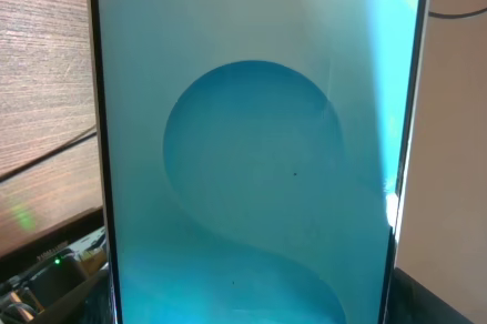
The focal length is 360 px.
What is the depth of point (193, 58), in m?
0.079
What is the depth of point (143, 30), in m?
0.078
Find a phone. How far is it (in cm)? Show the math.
Position in the image: (256, 52)
Endpoints: (102, 159), (407, 159)
Apparent span = 407 − 102 = 305 px
Actual span ≈ 7.2 cm
Distance from the camera = focal length × actual span ÷ apparent span = 360 × 7.2 ÷ 305 = 8.5 cm
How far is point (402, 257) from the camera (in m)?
0.829
